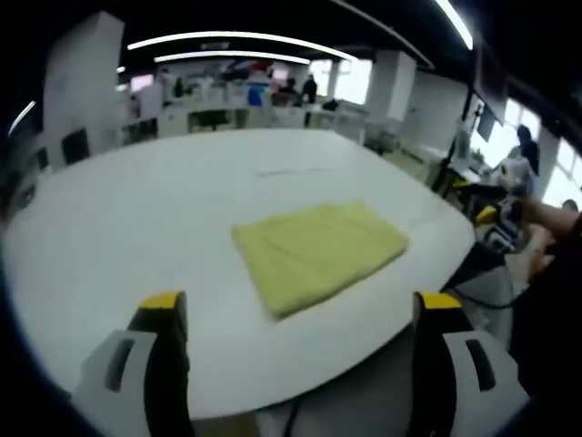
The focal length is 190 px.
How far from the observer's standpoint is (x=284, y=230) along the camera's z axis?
405mm

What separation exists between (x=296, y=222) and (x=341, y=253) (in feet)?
0.399

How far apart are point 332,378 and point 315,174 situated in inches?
23.78

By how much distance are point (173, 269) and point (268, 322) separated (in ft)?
0.636

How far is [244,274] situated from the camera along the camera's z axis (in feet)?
1.021

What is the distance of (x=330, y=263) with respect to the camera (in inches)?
14.07

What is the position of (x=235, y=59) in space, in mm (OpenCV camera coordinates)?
(-1970, -4791, 4379)

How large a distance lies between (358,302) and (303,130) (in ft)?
3.825

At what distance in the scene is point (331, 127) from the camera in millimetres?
2337

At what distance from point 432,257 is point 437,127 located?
4989mm

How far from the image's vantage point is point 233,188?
20.65 inches

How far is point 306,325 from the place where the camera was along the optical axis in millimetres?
253

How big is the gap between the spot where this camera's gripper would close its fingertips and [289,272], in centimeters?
20.9

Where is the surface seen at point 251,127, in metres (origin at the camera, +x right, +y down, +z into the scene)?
(-0.587, -1.072, 2.216)

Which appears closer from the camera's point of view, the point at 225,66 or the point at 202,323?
the point at 202,323

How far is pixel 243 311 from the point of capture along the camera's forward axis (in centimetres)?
25.6

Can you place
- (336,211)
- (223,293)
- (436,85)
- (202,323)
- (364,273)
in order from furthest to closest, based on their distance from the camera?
(436,85), (336,211), (364,273), (223,293), (202,323)

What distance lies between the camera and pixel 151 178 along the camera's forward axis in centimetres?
50.3

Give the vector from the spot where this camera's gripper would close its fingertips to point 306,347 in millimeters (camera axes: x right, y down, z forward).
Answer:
(13, 137, 100)

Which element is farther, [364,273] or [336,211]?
[336,211]

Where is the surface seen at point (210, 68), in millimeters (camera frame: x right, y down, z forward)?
(-2698, -4444, 4253)

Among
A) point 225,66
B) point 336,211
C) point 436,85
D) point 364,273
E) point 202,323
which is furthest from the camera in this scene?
point 225,66

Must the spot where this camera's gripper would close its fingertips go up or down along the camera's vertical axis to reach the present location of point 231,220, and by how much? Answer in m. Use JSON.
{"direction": "up", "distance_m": 0.034}

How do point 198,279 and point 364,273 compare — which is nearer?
point 198,279

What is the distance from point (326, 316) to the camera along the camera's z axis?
10.61 inches

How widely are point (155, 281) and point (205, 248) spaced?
121mm

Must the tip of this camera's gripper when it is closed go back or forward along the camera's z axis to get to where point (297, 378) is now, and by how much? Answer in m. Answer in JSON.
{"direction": "forward", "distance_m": 0.060}
